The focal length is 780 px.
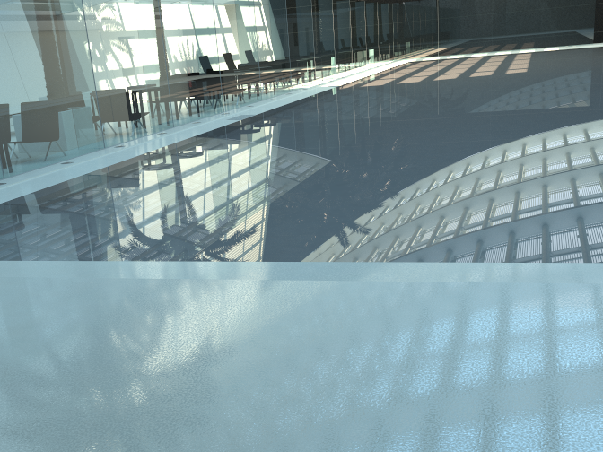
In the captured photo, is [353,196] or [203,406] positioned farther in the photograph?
[353,196]

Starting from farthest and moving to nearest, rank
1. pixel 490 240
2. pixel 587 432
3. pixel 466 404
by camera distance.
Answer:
pixel 490 240
pixel 466 404
pixel 587 432

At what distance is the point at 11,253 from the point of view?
6652mm

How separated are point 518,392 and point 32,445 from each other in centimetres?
203

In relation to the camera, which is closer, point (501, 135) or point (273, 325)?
point (273, 325)

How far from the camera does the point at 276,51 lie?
22725 millimetres

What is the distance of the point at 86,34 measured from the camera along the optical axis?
42.9 ft

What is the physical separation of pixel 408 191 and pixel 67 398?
16.6 feet

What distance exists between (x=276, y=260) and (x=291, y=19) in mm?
19313

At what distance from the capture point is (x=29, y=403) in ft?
11.4

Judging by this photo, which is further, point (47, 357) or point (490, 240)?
point (490, 240)

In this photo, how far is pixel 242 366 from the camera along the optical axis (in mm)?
3744

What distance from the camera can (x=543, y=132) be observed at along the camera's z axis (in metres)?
11.4

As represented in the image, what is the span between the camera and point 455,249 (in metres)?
5.71

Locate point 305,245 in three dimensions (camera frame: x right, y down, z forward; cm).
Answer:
(3, 16, 616)

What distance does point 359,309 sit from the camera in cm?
444

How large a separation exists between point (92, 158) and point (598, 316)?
9.68 meters

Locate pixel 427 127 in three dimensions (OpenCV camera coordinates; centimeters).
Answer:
(200, -153, 1297)

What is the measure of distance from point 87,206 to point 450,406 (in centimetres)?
619

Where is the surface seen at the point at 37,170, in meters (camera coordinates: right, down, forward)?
(-3.84, -0.79, 11.42)

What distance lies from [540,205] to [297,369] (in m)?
3.92

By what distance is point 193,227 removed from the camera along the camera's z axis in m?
7.11

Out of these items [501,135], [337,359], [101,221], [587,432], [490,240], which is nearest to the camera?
[587,432]
